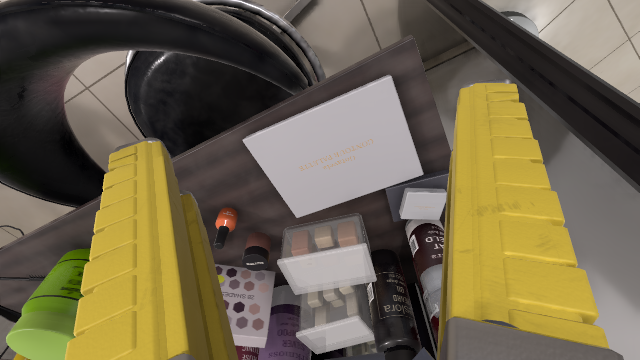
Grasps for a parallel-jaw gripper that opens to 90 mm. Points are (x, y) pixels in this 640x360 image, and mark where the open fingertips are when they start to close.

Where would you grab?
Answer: [[238, 245], [276, 251]]

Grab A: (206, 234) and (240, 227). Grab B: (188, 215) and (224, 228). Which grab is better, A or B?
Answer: A

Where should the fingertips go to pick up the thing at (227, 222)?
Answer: [[206, 223], [241, 234]]

